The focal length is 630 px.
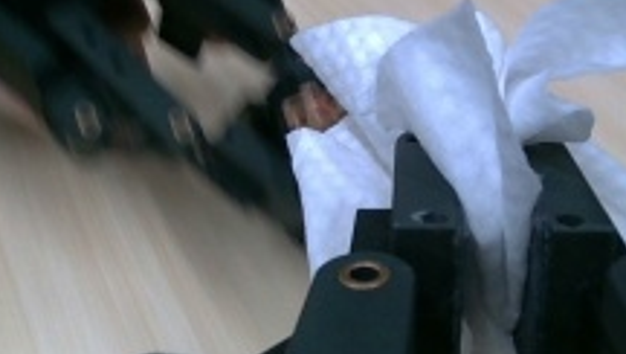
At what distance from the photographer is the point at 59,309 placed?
0.220m

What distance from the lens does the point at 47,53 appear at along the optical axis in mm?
168

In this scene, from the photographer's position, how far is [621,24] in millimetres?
91

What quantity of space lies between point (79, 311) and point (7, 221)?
0.178ft

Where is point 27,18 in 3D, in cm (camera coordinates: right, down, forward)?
(-7.3, -4.2, 17.3)

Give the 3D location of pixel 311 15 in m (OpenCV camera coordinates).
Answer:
(0.000, -0.082, 0.319)

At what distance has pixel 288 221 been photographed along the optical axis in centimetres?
18.1

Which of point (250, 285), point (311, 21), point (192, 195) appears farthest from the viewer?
point (311, 21)

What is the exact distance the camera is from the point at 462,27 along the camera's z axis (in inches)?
3.39

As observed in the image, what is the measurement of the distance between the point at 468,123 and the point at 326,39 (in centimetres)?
4.6

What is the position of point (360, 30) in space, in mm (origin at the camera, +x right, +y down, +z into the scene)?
(9, -28, 121)

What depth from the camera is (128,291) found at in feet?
0.724

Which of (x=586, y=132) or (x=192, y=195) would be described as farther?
(x=192, y=195)

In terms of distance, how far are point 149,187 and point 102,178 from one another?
0.066ft

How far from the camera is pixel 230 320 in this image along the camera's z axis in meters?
0.208

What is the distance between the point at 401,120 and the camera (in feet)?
0.317

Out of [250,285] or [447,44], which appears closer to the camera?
[447,44]

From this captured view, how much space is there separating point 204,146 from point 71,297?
3.23 inches

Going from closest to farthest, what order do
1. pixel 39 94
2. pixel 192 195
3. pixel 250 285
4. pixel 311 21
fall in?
pixel 39 94 → pixel 250 285 → pixel 192 195 → pixel 311 21

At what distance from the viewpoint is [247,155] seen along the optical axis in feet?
0.575

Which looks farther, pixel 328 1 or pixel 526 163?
pixel 328 1

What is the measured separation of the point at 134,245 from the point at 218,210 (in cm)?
3.0

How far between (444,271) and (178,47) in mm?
177
